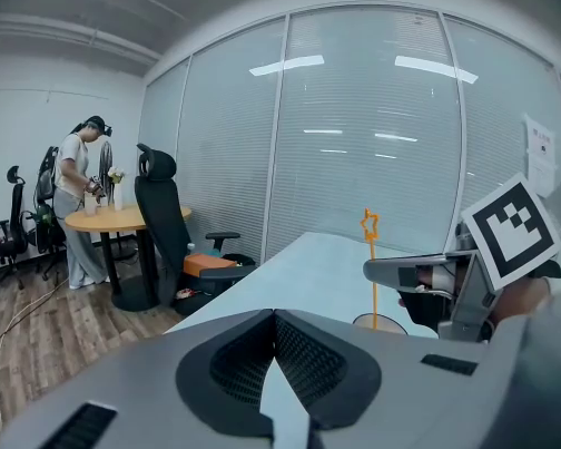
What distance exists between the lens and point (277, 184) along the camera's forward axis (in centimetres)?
108.8

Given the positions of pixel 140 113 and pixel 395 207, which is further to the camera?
pixel 140 113

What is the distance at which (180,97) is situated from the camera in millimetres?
1376

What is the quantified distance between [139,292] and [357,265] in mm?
1767

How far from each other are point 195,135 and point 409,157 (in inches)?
64.89

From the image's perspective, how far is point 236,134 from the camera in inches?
45.51

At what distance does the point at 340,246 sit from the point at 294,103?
0.93m

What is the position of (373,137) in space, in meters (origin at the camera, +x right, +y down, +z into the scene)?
(0.516, -0.484, 0.810)

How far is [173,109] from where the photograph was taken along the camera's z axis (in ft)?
4.76

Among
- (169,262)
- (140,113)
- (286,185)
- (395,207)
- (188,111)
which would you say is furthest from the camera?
(140,113)

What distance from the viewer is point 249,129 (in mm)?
1104

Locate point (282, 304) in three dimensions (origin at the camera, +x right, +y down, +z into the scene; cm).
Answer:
(0.4, 18.0, 35.5)

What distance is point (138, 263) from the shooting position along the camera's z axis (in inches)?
66.86

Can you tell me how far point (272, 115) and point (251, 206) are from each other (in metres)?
0.65

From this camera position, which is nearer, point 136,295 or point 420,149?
point 420,149

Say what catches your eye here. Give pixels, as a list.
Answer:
- stick (374,303)
- cup (380,327)

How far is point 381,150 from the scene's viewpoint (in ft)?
2.65

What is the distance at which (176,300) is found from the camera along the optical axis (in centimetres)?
72.8
